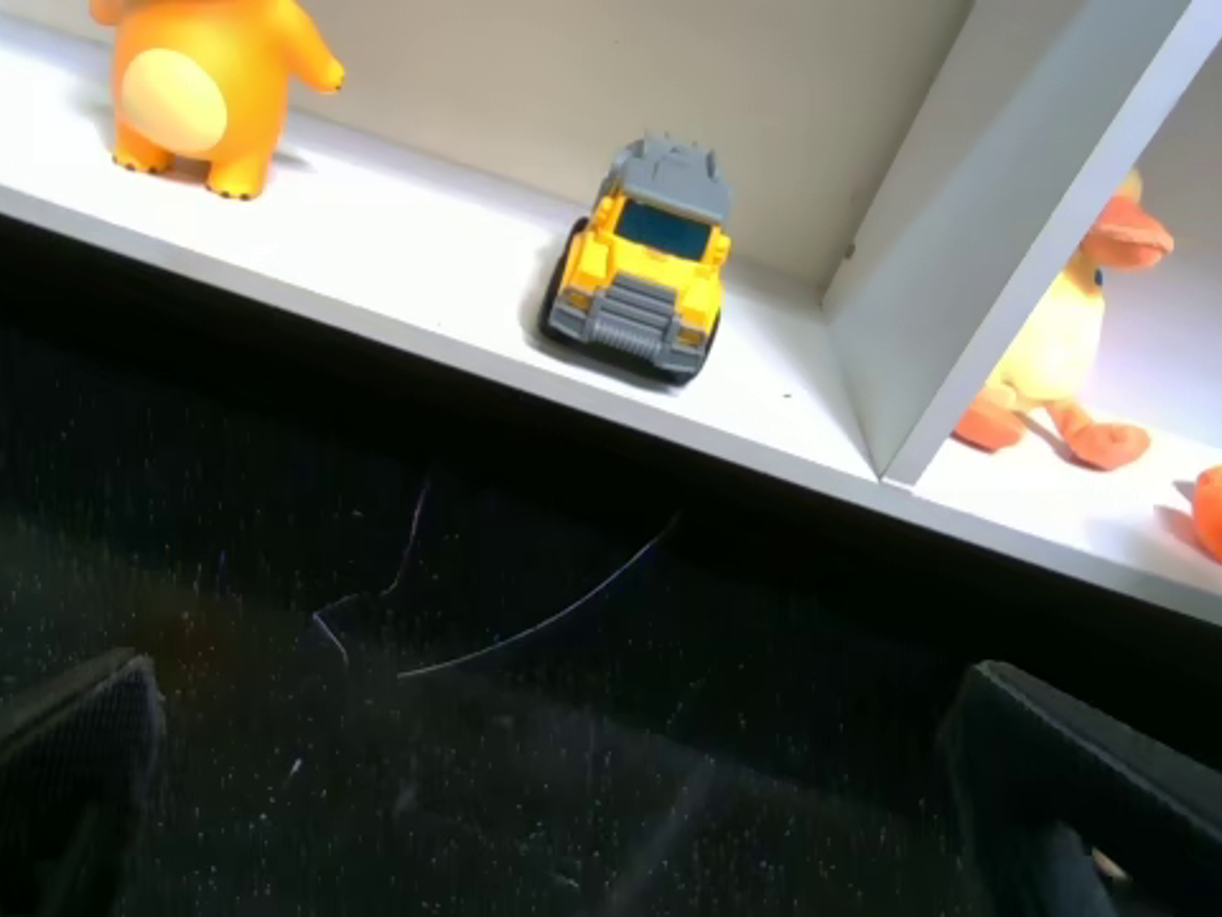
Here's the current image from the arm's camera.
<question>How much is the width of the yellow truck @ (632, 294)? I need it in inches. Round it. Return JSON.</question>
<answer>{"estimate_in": 2}</answer>
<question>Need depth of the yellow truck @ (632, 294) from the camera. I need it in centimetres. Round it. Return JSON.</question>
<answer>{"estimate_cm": 28}</answer>
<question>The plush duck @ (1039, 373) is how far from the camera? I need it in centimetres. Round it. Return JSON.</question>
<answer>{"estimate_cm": 35}</answer>
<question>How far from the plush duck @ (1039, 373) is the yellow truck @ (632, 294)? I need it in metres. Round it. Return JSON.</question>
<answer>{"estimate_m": 0.20}</answer>
